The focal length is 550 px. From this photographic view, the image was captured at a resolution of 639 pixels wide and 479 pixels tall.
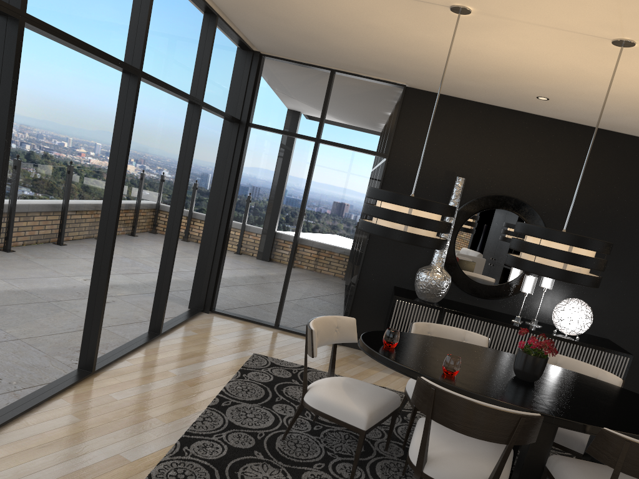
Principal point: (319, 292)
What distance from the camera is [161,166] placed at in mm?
4189

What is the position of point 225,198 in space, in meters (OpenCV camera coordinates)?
(-0.98, -0.98, 5.73)

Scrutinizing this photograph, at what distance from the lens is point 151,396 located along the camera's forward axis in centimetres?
372

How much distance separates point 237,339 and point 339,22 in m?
2.93

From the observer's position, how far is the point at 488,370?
3353 mm

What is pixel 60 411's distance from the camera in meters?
3.25

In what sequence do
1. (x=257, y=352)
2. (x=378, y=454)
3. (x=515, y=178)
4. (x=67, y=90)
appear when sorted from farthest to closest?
(x=515, y=178) → (x=257, y=352) → (x=378, y=454) → (x=67, y=90)

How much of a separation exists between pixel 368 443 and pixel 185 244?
8.32 feet

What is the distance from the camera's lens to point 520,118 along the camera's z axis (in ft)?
17.6

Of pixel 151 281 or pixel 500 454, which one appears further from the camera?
pixel 151 281

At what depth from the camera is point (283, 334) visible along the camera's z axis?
585 centimetres

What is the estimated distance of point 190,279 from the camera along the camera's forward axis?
545cm

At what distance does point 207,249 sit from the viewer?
575 cm

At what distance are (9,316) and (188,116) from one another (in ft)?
7.45

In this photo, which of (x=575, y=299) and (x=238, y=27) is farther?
(x=575, y=299)

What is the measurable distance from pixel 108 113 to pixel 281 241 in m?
2.76

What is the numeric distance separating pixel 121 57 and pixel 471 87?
3013 mm

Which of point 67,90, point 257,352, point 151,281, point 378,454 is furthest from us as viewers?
point 257,352

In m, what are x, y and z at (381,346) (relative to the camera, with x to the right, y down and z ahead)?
(0.38, 0.33, 3.34)

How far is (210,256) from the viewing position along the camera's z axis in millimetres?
5836

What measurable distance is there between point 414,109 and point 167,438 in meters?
3.94

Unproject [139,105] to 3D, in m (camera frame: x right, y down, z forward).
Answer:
(-1.18, -1.23, 3.63)
